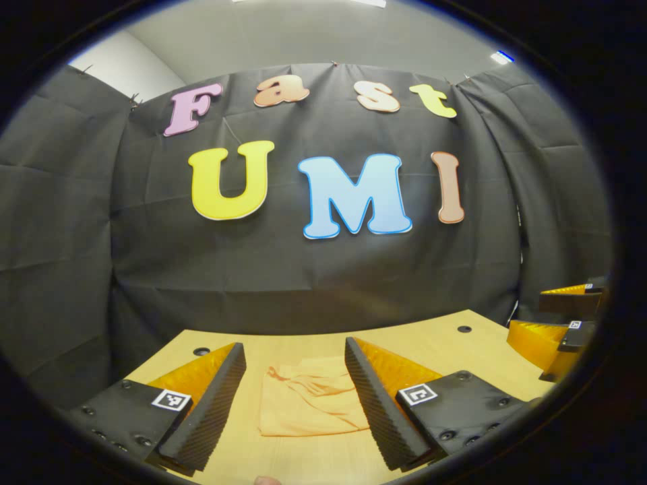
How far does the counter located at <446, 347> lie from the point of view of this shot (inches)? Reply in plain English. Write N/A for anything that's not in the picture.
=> The counter located at <446, 347> lies at roughly 19.7 inches from the camera.
